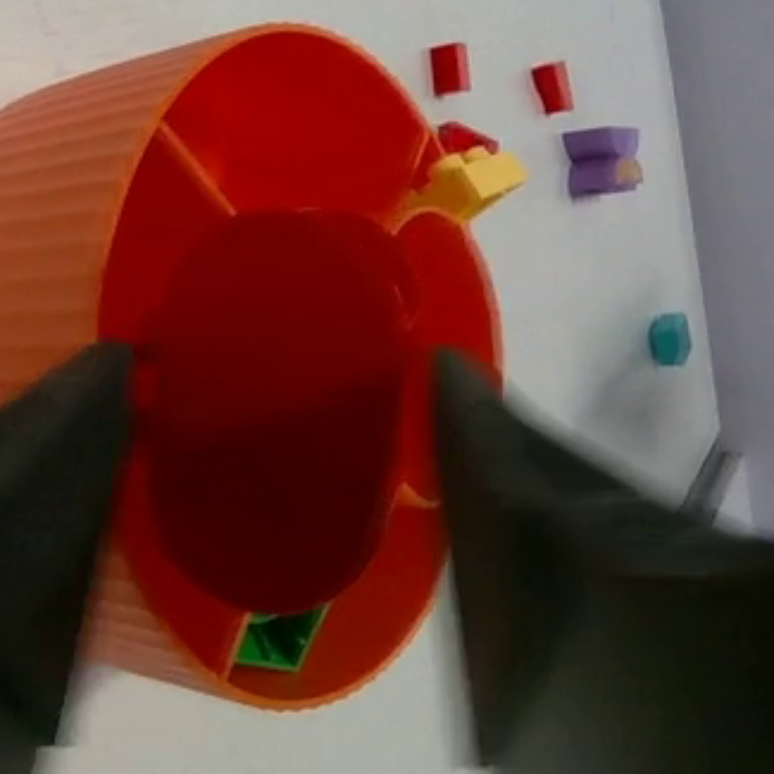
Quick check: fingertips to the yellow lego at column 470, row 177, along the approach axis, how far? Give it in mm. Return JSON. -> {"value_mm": 77}
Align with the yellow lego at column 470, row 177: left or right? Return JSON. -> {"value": "right"}
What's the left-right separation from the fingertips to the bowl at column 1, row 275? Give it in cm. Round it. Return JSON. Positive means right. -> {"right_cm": -5}
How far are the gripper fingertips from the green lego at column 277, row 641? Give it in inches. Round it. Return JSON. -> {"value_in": 3}
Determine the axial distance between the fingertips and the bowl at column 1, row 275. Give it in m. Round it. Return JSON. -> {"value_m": 0.02}
